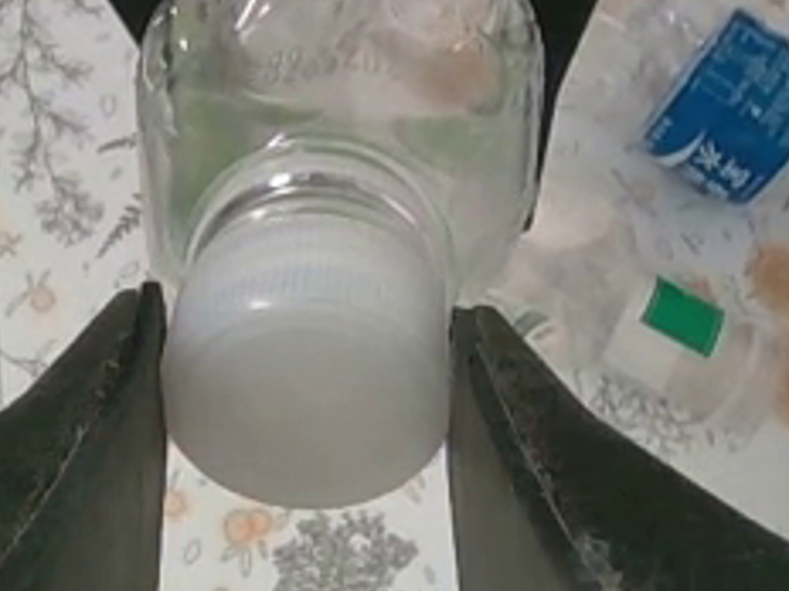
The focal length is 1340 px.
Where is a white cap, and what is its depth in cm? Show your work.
Location: (311, 317)
Edges: (307, 212), (307, 507)
Apparent span = 507 - 212 = 295 px
True span ≈ 3.2 cm
Depth = focal length × true span / apparent span = 1340 × 3.2 / 295 = 14.5 cm
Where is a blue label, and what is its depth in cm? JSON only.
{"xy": [749, 100], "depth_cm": 48.6}
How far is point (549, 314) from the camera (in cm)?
50.8
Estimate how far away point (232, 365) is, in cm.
13.5
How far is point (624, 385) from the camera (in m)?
0.500
